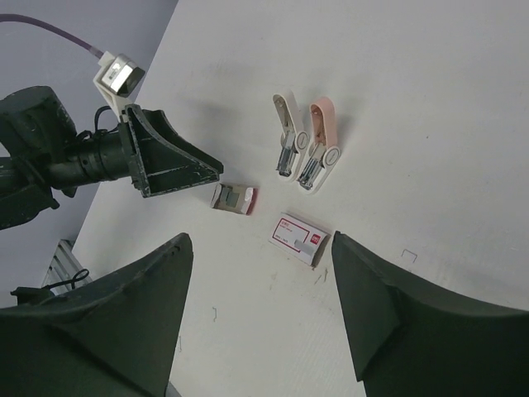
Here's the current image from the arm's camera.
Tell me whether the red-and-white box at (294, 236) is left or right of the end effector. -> Confirmed: right.
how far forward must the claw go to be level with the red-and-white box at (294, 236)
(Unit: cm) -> Roughly 11.9 centimeters ahead of the tips.
